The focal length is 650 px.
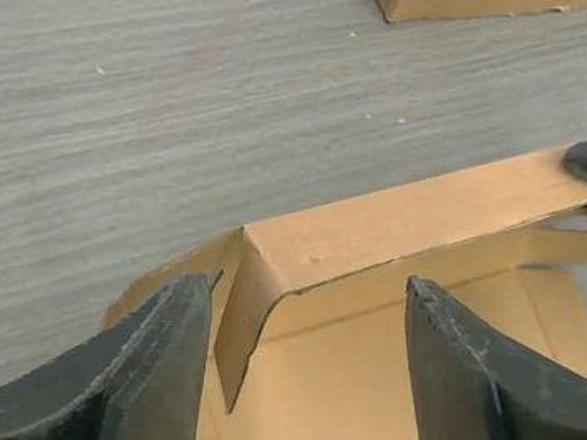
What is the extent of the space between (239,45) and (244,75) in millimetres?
20

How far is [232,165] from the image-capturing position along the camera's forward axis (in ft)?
1.16

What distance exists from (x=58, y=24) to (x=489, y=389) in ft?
1.11

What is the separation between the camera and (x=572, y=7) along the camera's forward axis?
461mm

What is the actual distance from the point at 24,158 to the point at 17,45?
66 mm

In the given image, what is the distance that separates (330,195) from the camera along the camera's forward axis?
361 millimetres

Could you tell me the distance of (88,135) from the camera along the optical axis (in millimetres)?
338

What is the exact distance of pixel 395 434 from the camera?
1.057 ft

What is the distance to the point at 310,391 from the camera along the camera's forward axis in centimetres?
32.0

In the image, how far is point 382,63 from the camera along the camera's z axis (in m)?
0.40

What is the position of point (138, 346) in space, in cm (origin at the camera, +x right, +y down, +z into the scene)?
(-2.4, 1.9, 10.1)

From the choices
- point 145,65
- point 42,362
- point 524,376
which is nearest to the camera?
point 524,376

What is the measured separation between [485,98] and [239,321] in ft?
0.95

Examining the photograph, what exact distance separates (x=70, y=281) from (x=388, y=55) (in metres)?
0.23

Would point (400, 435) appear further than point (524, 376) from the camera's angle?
Yes

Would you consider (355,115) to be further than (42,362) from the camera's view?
Yes

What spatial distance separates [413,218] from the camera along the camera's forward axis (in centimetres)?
17.9

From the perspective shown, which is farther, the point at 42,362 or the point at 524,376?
the point at 42,362

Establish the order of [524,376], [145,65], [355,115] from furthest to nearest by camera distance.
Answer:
[355,115] > [145,65] > [524,376]

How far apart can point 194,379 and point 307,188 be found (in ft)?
0.78

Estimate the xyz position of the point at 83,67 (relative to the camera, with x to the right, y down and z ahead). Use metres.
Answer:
(-0.112, -0.081, 0.351)

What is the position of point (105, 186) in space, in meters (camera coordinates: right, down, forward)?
(-0.094, -0.017, 0.331)

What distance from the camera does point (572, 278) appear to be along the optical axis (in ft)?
1.25
